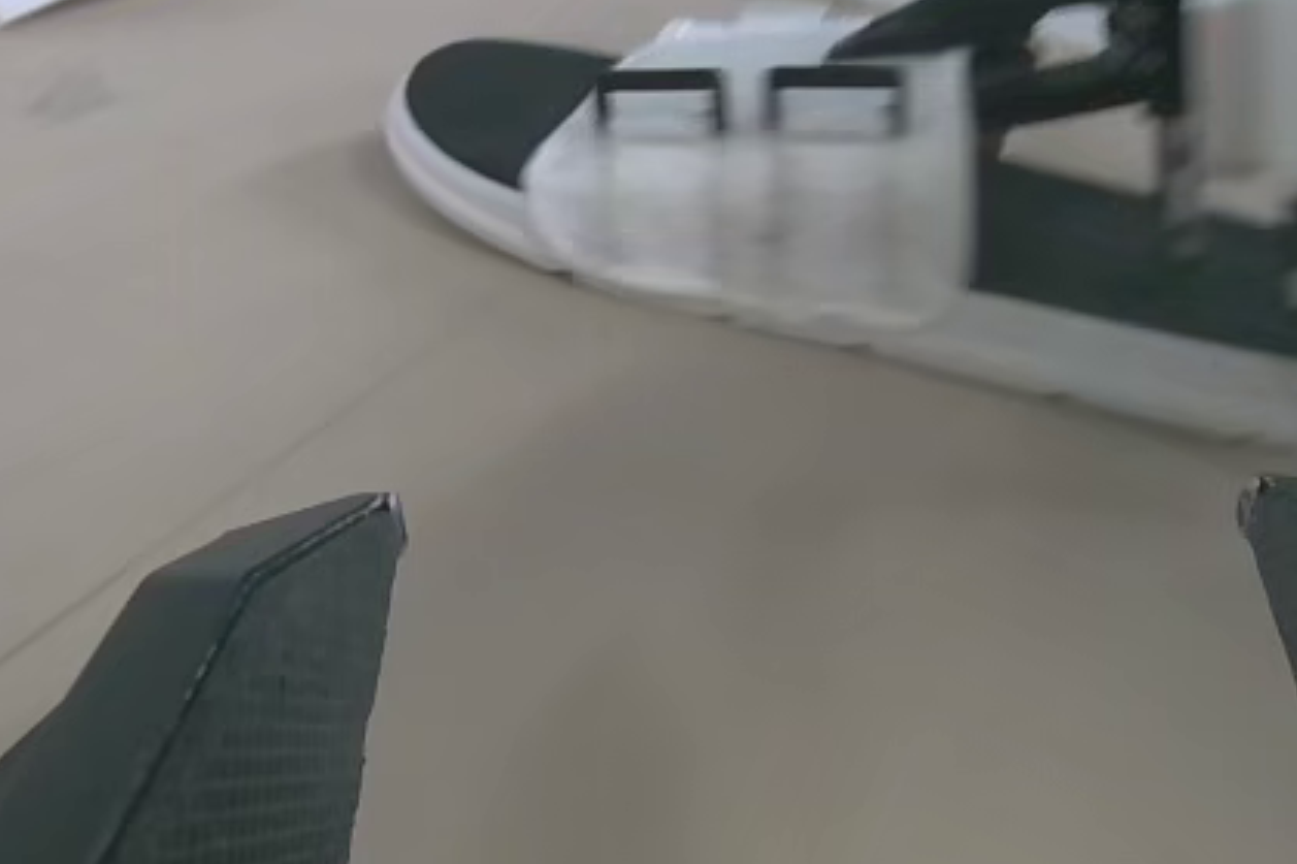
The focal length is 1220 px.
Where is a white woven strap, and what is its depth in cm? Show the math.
Pixel: (800, 199)
Edge pixels: (570, 121), (969, 209)
Size in the image = sqrt((969 - 570)**2 + (209 - 121)**2) = 409 px
True size ~ 9.8 cm
Depth = focal length * true size / size in the image = 1220 * 9.8 / 409 = 29.2 cm
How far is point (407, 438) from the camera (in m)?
0.257
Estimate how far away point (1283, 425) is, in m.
0.299
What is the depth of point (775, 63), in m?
0.277
